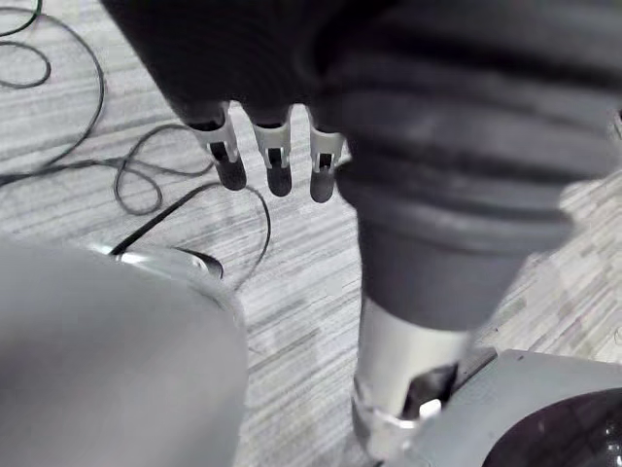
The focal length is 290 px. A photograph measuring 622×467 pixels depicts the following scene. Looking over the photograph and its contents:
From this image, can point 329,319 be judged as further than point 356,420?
Yes

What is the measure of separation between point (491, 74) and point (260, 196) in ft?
1.89

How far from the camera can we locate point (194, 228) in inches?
21.35

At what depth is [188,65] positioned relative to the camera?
68 mm

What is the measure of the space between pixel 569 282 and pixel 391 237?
1054 mm

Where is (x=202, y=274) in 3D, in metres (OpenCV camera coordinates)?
(-0.090, 0.025, 0.228)

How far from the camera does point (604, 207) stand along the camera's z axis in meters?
0.95

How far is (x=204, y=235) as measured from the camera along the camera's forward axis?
546 mm

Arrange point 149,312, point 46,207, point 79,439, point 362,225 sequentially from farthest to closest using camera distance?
1. point 46,207
2. point 149,312
3. point 79,439
4. point 362,225

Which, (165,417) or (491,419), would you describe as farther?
(491,419)

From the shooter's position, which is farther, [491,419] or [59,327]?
[491,419]

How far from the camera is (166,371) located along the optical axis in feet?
0.42

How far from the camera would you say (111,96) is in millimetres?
537

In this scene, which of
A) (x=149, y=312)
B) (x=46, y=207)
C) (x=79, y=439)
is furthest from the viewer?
(x=46, y=207)

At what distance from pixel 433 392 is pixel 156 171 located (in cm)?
58.4

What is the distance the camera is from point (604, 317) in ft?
2.83

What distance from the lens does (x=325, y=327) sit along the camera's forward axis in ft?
1.93

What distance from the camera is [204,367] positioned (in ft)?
0.50

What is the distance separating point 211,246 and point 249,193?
0.423ft

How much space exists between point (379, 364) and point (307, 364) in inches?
20.57

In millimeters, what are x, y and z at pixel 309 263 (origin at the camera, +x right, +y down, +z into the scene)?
(-19, 42, 603)

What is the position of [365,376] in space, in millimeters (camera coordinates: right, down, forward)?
(15, 41, 92)

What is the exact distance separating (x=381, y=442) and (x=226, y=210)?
20.43 inches
